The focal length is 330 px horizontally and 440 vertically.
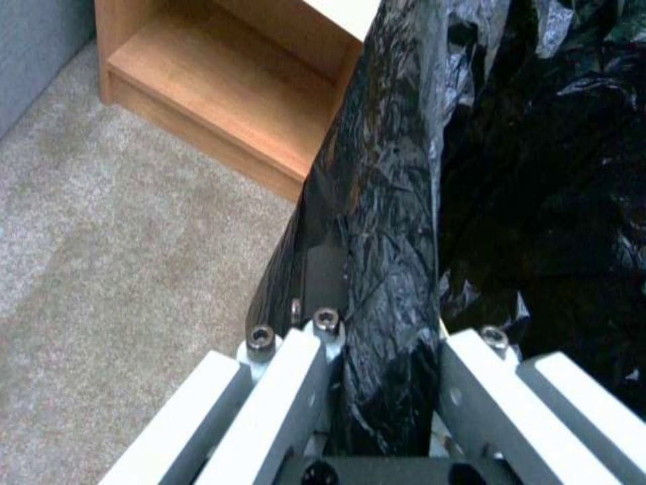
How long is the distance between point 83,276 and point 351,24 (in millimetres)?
434

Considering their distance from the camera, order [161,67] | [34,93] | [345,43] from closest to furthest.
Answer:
[34,93], [161,67], [345,43]

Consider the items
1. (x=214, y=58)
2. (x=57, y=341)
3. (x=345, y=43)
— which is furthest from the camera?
(x=345, y=43)

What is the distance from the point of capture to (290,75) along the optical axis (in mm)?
717

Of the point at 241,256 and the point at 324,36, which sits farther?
the point at 324,36

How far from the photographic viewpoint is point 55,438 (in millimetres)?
346

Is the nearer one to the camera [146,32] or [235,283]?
[235,283]

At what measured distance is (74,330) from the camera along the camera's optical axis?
397 mm

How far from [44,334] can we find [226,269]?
8.99 inches

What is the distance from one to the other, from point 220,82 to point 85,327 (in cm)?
38.5

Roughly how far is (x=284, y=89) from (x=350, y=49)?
0.156 meters

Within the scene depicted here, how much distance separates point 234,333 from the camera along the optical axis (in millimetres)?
479

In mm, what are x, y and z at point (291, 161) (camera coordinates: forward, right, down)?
(598, -57, -109)

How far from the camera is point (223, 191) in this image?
23.18 inches

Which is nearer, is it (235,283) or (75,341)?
(75,341)

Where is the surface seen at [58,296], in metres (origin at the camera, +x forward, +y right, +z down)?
(0.406, -0.328, 0.051)

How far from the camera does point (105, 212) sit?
0.479 m

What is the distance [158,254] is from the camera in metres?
0.484

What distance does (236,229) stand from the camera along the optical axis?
0.564 metres

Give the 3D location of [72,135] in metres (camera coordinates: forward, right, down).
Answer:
(0.511, -0.392, -0.124)

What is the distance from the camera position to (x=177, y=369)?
0.425 meters

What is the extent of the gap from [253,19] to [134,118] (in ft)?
1.036

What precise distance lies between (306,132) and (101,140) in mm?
351
